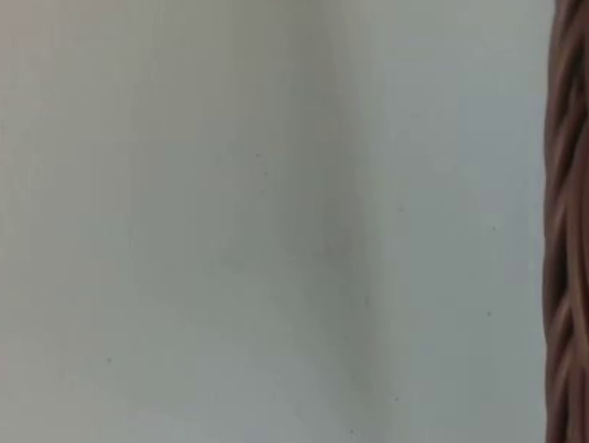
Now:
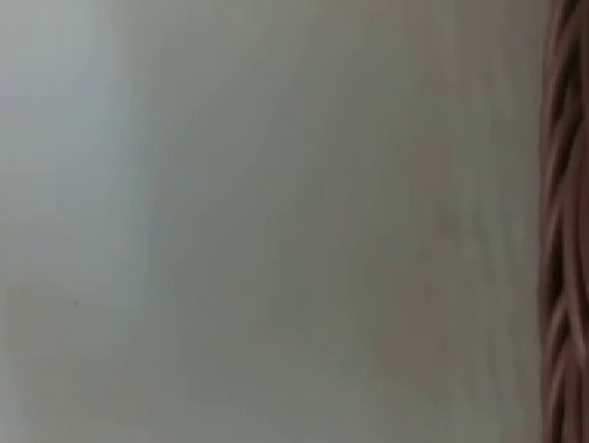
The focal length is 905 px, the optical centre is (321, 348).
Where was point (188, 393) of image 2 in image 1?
[82, 334]
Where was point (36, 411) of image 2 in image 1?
[7, 336]
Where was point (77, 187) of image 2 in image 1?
[31, 234]
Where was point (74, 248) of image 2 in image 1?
[29, 261]
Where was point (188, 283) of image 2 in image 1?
[84, 281]
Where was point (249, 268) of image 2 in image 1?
[114, 276]
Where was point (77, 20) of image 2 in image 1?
[34, 158]
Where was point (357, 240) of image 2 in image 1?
[171, 266]
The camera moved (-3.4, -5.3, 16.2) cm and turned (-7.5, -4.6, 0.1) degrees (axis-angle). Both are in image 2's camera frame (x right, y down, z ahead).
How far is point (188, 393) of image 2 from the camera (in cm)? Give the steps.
In image 1: (82, 334)
Lens distortion: small
Corrected for the turn = (82, 334) rotated by (7.5, 4.6, -0.1) degrees = (156, 216)
Disparity in y = 216 − 393 = -177 px
Pixels from centre = 216 − 348 = -132 px
Depth = (focal length × move down − pixels from centre × move ahead) ÷ disparity = (905 × (-5.3) − (-132) × 16.2) ÷ (-177) = (-4796.5 − (-2138.4)) ÷ (-177) = -2658.1 ÷ (-177) = 15.0 cm
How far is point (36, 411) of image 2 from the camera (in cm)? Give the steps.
In image 1: (7, 336)
Lens distortion: small
Corrected for the turn = (7, 336) rotated by (7.5, 4.6, -0.1) degrees = (84, 219)
Disparity in y = 219 − 411 = -192 px
Pixels from centre = 219 − 348 = -129 px
Depth = (focal length × move down − pixels from centre × move ahead) ÷ disparity = (905 × (-5.3) − (-129) × 16.2) ÷ (-192) = (-4796.5 − (-2089.8)) ÷ (-192) = -2706.7 ÷ (-192) = 14.1 cm
